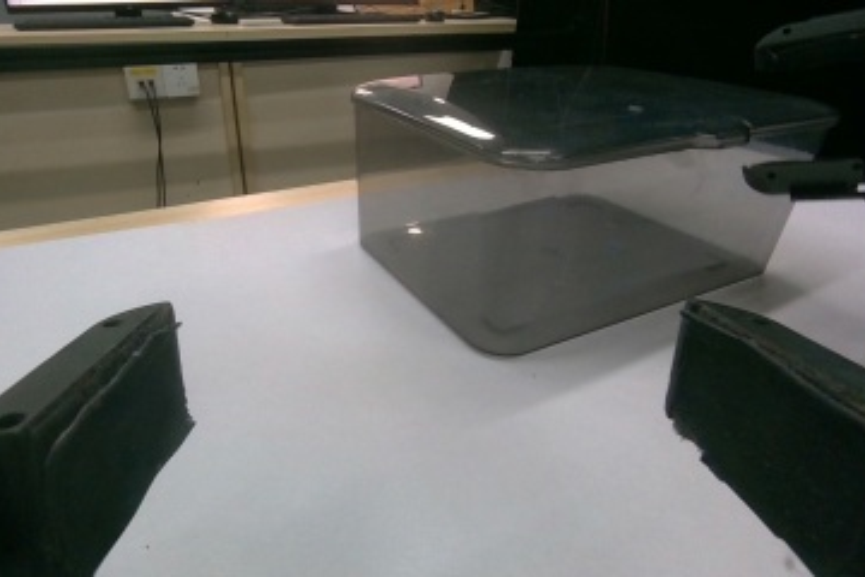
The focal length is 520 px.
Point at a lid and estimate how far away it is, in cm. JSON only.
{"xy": [561, 116], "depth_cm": 24.3}
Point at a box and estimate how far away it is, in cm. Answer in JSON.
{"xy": [561, 210], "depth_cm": 21.8}
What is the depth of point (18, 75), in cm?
116.0
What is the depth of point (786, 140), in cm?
26.5
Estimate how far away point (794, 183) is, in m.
0.262
